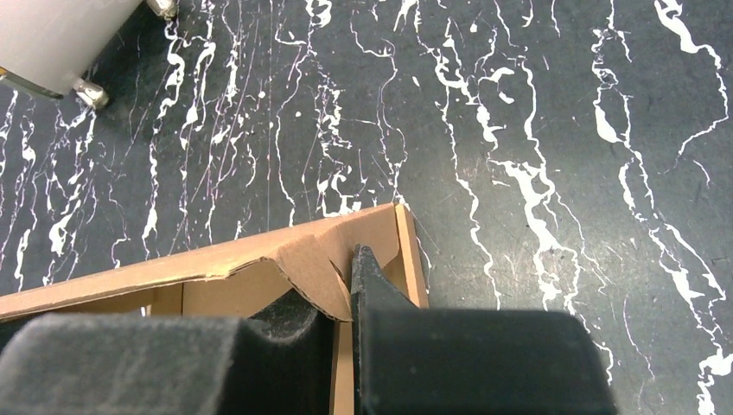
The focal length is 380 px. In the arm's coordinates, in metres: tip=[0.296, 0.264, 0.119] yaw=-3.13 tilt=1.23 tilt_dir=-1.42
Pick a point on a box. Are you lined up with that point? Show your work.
Box: at (309, 258)
Going straight down, the gripper lands at: (415, 286)
Error right in the picture: about 0.007 m (measured parallel to the ground, though from here the point appears left of the landing spot)
Error up in the picture: about -0.010 m (measured parallel to the ground, though from here the point appears above the landing spot)
Picture right, in the arm's axes = (cos(yaw), sin(yaw)) = (cos(-3.13), sin(-3.13)) = (-1.000, -0.012)
Picture up, in the arm's axes = (-sin(yaw), cos(yaw)) = (0.012, -1.000)
Move = error right * picture right + error up * picture up = 0.007 * (-1.000, -0.012) + (-0.010) * (0.012, -1.000) = (-0.007, 0.010) m
Target = tip + move = (0.296, 0.264) + (-0.007, 0.010) = (0.289, 0.274) m
Distance to move = sqrt((-0.007)^2 + 0.010^2) = 0.012 m
Lined up (within 0.02 m)? 0.012 < 0.02, so yes
